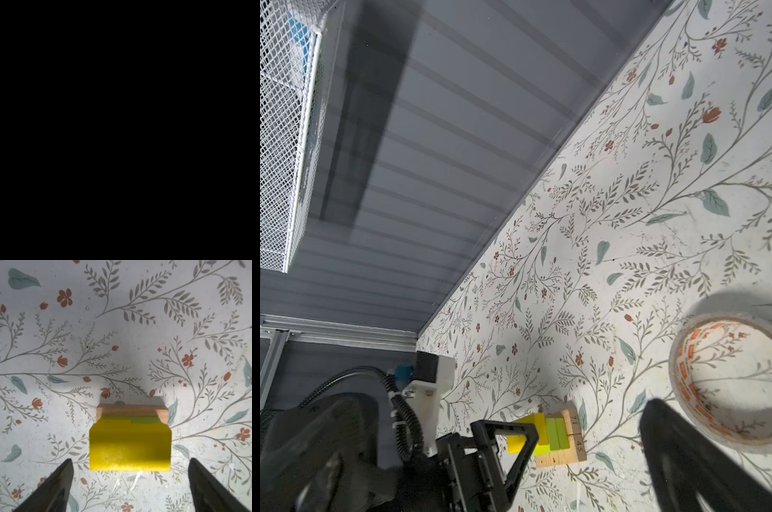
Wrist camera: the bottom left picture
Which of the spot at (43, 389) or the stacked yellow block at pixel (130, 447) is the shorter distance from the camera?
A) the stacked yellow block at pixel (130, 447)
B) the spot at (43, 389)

A

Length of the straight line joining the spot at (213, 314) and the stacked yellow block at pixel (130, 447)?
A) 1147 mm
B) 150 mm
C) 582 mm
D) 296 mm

B

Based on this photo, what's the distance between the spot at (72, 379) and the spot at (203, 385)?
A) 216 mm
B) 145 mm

B

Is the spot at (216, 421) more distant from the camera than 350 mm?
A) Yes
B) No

B

